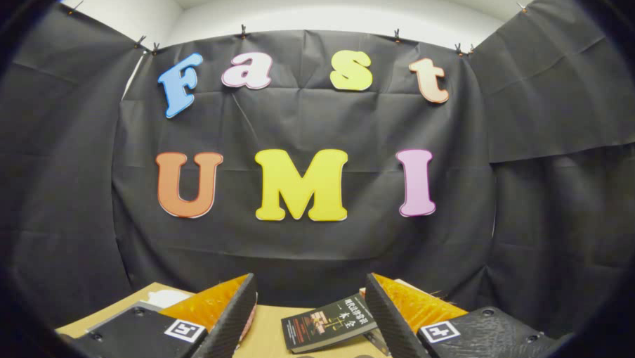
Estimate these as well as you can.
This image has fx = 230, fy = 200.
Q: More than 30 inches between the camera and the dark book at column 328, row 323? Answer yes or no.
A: No.
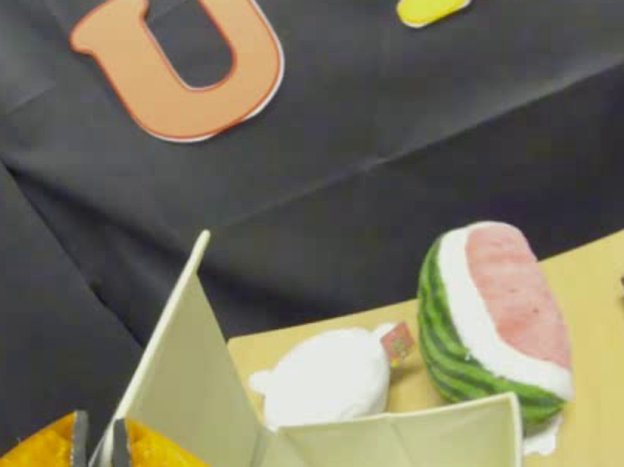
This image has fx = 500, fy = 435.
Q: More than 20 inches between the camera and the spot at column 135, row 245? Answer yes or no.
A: Yes.
